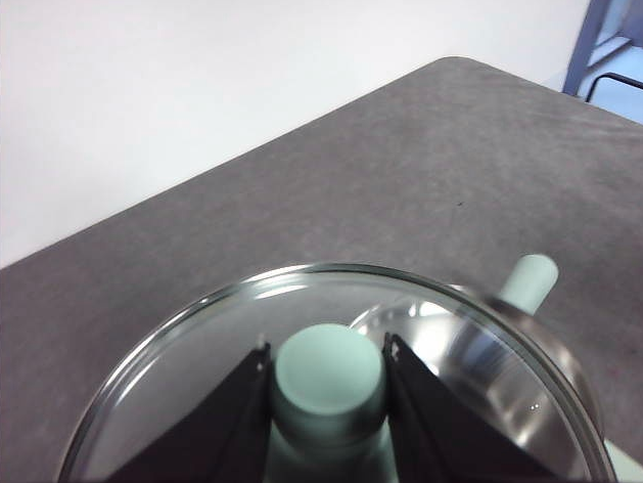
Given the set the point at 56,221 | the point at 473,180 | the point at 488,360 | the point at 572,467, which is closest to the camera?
the point at 572,467

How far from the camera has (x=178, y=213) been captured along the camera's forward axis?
1.947 feet

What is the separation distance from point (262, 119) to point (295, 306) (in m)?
0.544

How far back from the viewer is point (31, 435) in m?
0.398

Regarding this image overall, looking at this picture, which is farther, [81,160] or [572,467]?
[81,160]

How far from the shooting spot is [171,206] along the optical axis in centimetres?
60.3

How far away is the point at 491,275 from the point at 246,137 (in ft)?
1.270

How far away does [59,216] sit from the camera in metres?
0.547

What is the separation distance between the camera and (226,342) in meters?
0.171

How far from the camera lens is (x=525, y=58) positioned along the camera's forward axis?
3.755 ft

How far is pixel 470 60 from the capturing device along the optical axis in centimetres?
88.6

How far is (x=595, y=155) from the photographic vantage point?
26.55 inches

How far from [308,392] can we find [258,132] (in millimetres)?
620

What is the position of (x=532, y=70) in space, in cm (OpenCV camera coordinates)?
(54.6, -44.5, 120.5)

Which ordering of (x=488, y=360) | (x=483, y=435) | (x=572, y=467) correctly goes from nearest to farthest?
(x=483, y=435)
(x=572, y=467)
(x=488, y=360)

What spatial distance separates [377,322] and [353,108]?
0.643 metres

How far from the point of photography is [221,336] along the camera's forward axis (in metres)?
0.172

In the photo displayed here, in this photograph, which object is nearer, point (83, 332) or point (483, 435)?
point (483, 435)

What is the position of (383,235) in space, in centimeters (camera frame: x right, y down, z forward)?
(7.6, -0.7, 56.5)

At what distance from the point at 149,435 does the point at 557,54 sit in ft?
4.689

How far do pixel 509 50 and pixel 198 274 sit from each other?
36.28 inches

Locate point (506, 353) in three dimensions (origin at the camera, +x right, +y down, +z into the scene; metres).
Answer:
(0.065, 0.040, 0.163)

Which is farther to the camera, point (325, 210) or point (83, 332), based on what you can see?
point (325, 210)
